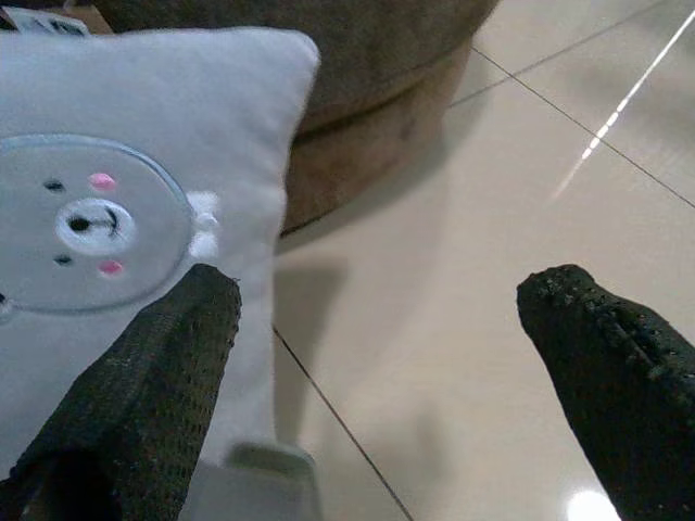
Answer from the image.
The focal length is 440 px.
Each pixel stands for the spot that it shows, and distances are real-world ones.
pixel <36, 67> to pixel <681, 353> straight line	0.21 m.
measured depth of pixel <681, 353>	0.06 m.
more distant: pixel <390, 403> or pixel <581, 229>	Pixel <581, 229>.
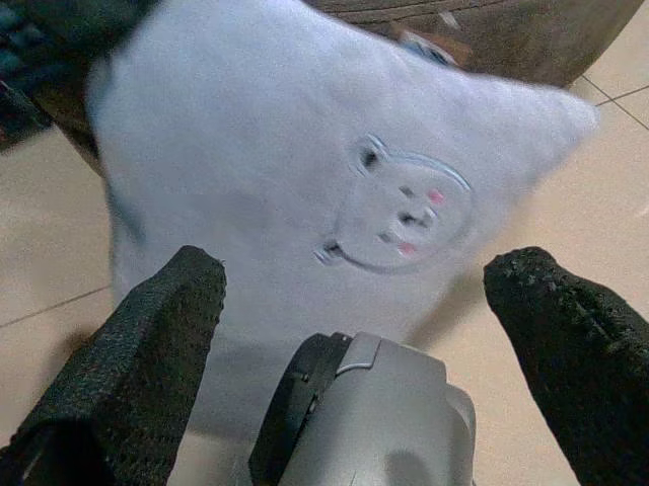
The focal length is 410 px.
pixel <556, 326> to pixel <594, 305> straight line	0.01 m.
measured depth of pixel <594, 305>	0.07 m.
more distant: pixel <347, 350> or pixel <315, 232>	Pixel <315, 232>.
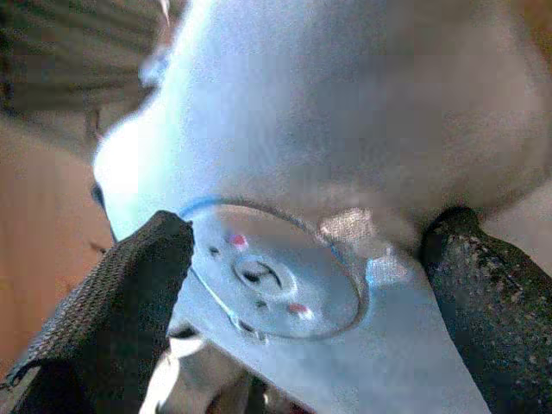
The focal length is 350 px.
pixel <138, 374> to pixel <393, 383> straight line	0.09 m.
measured depth of pixel <498, 203>	0.09 m.
